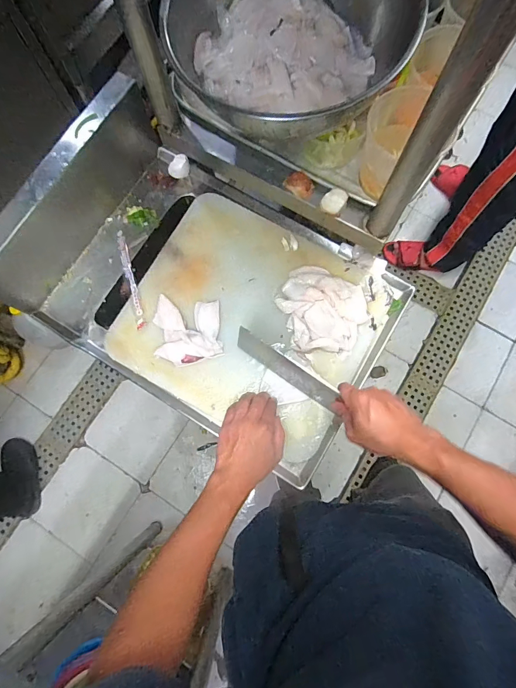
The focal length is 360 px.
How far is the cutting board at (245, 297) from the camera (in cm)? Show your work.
Endpoints: (278, 227), (168, 392)
Actual span ≈ 33.6 cm
Span in pixels = sqrt((278 - 168)^2 + (392 - 227)^2) = 198 px
Distance from the camera = focal length * actual span / span in pixels = 360 * 33.6 / 198 = 61.1 cm
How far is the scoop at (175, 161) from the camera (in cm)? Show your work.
Endpoints: (159, 147), (187, 177)
Actual span ≈ 7.8 cm
Span in pixels = sqrt((187 - 159)^2 + (177 - 147)^2) = 41 px
Distance from the camera = focal length * actual span / span in pixels = 360 * 7.8 / 41 = 68.5 cm
